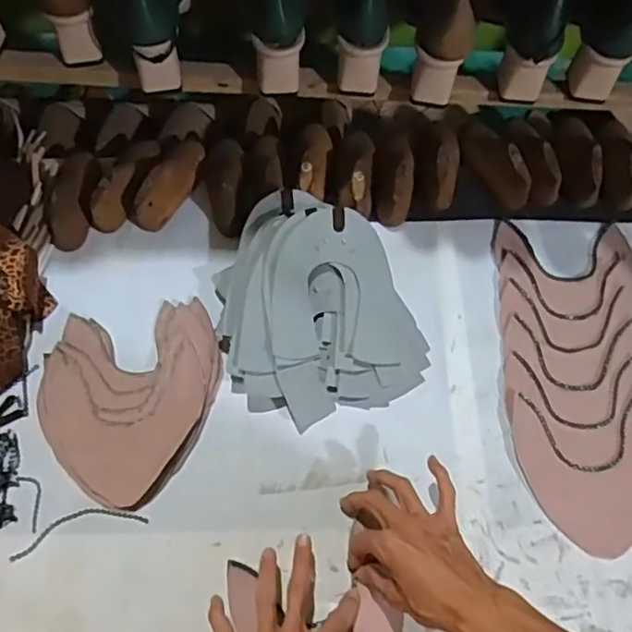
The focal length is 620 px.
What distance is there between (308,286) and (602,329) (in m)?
0.344

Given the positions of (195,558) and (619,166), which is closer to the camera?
(195,558)

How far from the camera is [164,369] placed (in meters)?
0.677

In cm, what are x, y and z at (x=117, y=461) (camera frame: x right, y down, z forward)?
(-20.2, 14.9, 63.1)

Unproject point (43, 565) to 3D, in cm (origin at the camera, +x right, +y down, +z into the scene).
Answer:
(-26.3, 24.1, 59.7)

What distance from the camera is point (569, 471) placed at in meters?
0.647

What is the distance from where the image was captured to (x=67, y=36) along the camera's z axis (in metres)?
0.686

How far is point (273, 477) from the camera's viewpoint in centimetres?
64.5

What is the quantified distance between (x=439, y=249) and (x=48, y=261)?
47.1 cm

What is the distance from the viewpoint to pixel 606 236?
0.770 m

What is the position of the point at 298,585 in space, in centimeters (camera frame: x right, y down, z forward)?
(-1.5, 23.8, 54.5)

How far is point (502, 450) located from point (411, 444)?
0.314ft

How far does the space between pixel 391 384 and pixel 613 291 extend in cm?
29.3

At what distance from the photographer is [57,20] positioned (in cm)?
67.3

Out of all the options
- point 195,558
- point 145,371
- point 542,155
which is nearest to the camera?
point 195,558

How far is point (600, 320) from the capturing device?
2.341 ft

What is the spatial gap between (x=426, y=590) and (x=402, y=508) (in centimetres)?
8.1

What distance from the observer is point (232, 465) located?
0.645 metres

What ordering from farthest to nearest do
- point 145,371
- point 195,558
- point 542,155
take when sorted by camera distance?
point 542,155 > point 145,371 > point 195,558

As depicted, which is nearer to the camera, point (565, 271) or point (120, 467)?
point (120, 467)

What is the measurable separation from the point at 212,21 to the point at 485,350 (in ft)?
2.592

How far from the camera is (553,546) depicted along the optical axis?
2.028ft
